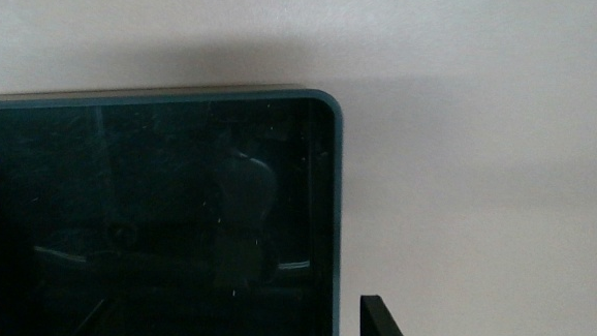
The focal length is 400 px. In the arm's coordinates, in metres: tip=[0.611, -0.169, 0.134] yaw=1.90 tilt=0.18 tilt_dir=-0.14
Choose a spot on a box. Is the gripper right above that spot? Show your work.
Box: at (180, 206)
Going straight down, the gripper lands at: (268, 182)
Error right in the image ≈ -0.070 m
Error up in the image ≈ -0.020 m
Image right, in the arm's axes = (cos(yaw), sin(yaw)) = (cos(1.90), sin(1.90)) = (-0.323, 0.946)
Image up, in the arm's axes = (-sin(yaw), cos(yaw)) = (-0.946, -0.323)
Move = error right × image right + error up × image up = -0.070 × (-0.323, 0.946) + (-0.020) × (-0.946, -0.323) = (0.042, -0.060) m
Target = tip + move = (0.611, -0.169) + (0.042, -0.060) = (0.653, -0.229) m
Distance to move = √(0.042² + (-0.060)²) = 0.073 m
Lined up (within 0.02 m)? 0.073 ≥ 0.02, so no
